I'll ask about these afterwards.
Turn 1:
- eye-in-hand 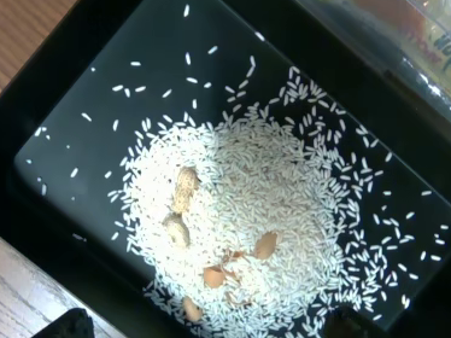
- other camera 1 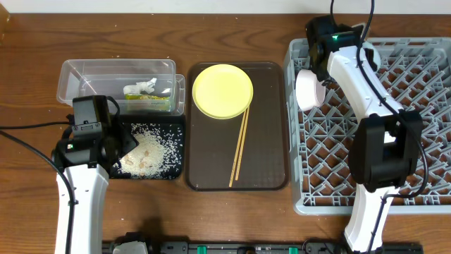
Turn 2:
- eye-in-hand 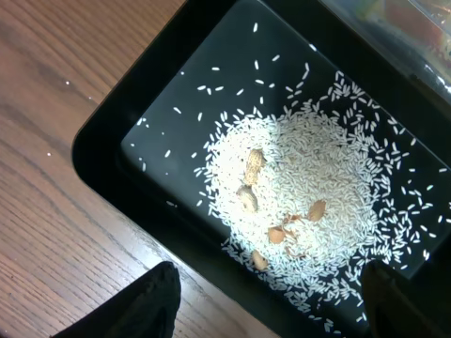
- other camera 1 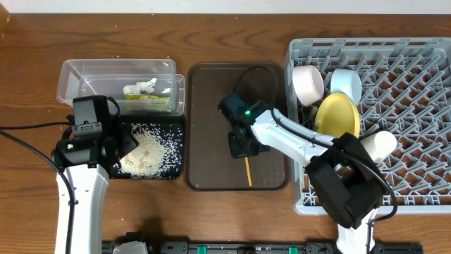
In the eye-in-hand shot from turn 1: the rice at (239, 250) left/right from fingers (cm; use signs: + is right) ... 2.0
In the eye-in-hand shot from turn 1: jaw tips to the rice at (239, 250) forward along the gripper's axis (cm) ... 12.8
